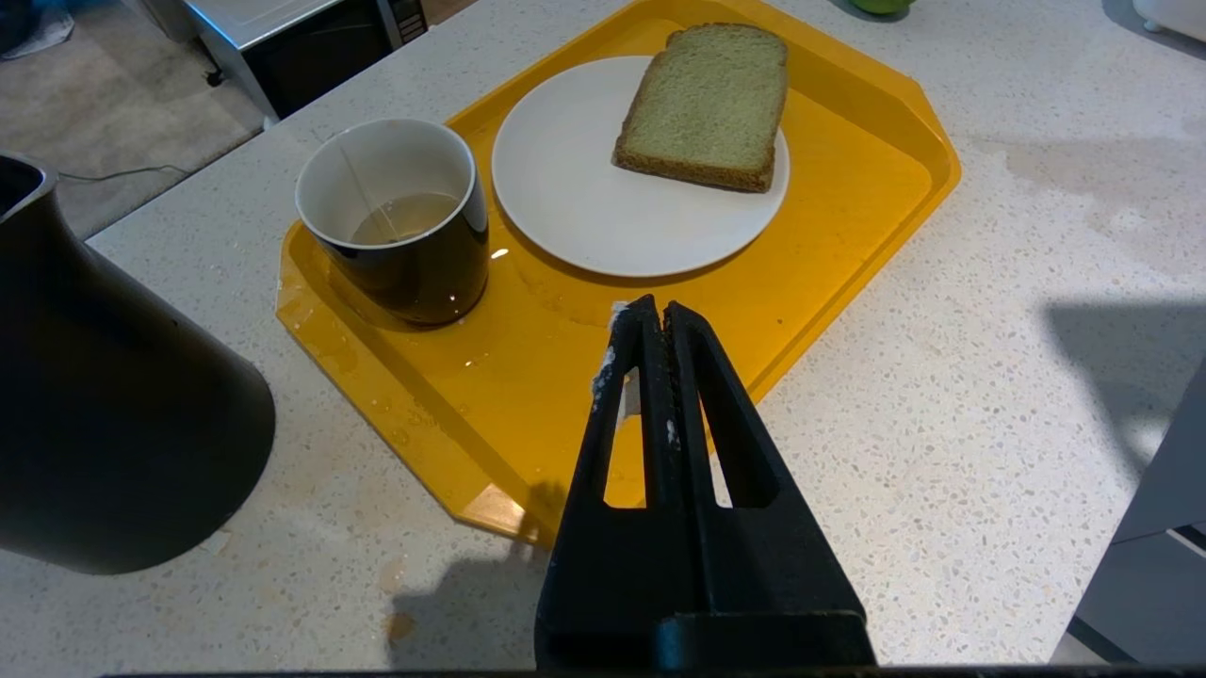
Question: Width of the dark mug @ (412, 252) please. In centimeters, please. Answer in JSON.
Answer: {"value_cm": 11.4}

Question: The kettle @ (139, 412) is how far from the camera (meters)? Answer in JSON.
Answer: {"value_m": 0.258}

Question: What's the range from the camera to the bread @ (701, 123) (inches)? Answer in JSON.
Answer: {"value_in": 16.4}

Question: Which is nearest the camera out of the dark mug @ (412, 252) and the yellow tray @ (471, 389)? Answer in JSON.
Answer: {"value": "dark mug"}

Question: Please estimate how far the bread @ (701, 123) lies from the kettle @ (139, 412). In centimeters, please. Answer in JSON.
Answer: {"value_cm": 35.4}

